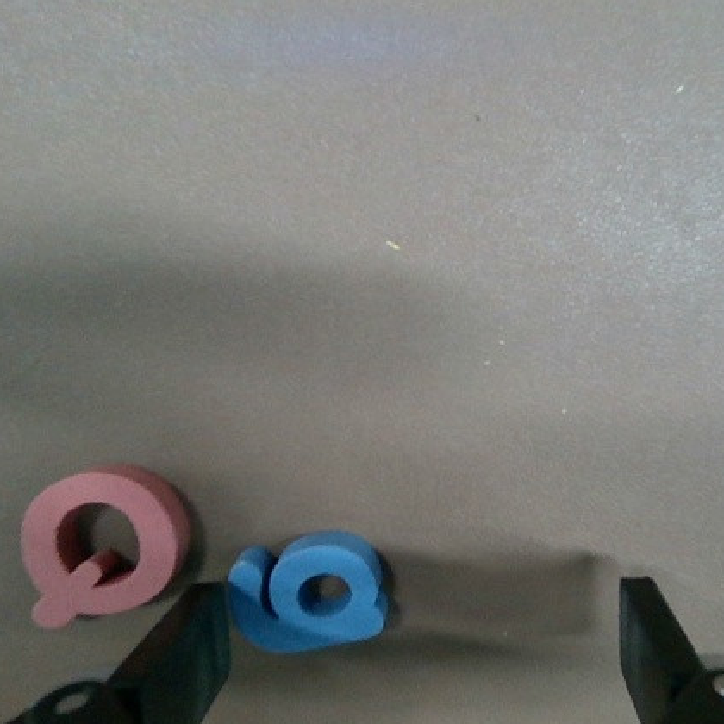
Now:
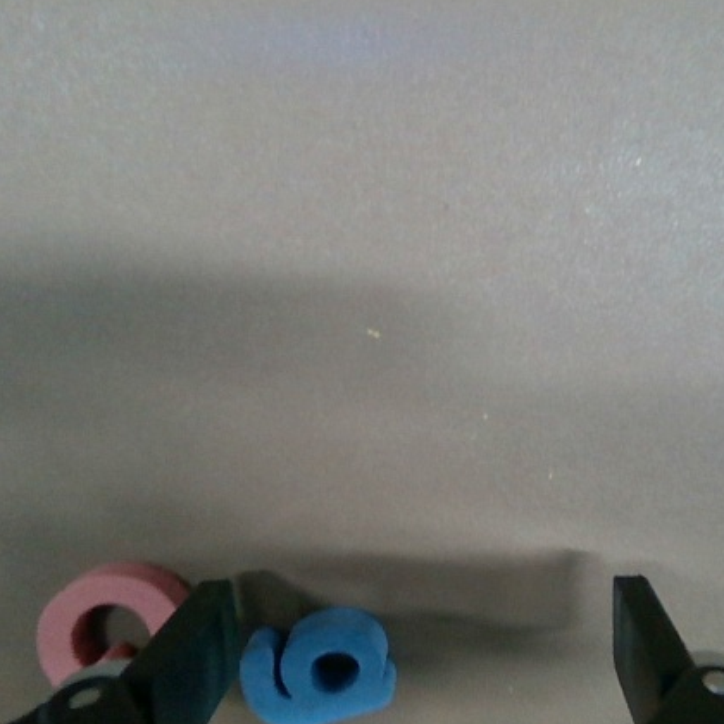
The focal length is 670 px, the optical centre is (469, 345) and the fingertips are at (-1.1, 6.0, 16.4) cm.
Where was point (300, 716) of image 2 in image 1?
[287, 638]
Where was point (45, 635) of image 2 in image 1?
[30, 529]
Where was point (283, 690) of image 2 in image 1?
[270, 610]
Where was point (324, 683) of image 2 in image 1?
[314, 607]
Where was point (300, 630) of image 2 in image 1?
[291, 550]
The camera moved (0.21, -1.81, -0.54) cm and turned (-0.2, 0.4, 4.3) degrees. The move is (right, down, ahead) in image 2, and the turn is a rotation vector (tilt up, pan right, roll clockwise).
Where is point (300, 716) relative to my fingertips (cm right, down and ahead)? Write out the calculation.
Same point in image 1: (287, 638)
Lens distortion: small
Corrected for the turn = (287, 638) rotated by (0.2, -0.4, -4.3) degrees = (305, 649)
Disparity in y = 649 − 716 = -67 px
Pixels from centre = 649 − 345 = 304 px
Depth = (focal length × move down − pixels from centre × move ahead) ÷ disparity = (670 × (-1.81) − 304 × (-0.54)) ÷ (-67) = (-1212.7 − (-164.16)) ÷ (-67) = -1048.54 ÷ (-67) = 15.6 cm
Right of the camera = (x − centre x) × depth ÷ focal length = (300 − 469) × 15.6 ÷ 670 = -3.9 cm
Down from the camera = (y − centre y) × depth ÷ focal length = (716 − 345) × 15.6 ÷ 670 = 8.6 cm
From the fingertips = (right, down, depth) − fingertips = (-3.9, 8.6, 15.6) − (-1.1, 6.0, 16.4) = (-2.8, 2.6, -0.8) cm
Between the fingers? no
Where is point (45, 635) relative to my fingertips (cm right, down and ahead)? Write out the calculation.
Same point in image 1: (30, 529)
Lens distortion: small
Corrected for the turn = (30, 529) rotated by (0.2, -0.4, -4.3) degrees = (39, 560)
Disparity in y = 560 − 635 = -75 px
Pixels from centre = 560 − 345 = 215 px
Depth = (focal length × move down − pixels from centre × move ahead) ÷ disparity = (670 × (-1.81) − 215 × (-0.54)) ÷ (-75) = (-1212.7 − (-116.1)) ÷ (-75) = -1096.6 ÷ (-75) = 14.6 cm
Right of the camera ≈ -9.4 cm
Down from the camera ≈ 6.4 cm
From the fingertips = (right, down, depth) − fingertips = (-9.4, 6.4, 14.6) − (-1.1, 6.0, 16.4) = (-8.3, 0.4, -1.8) cm
Between the fingers? no
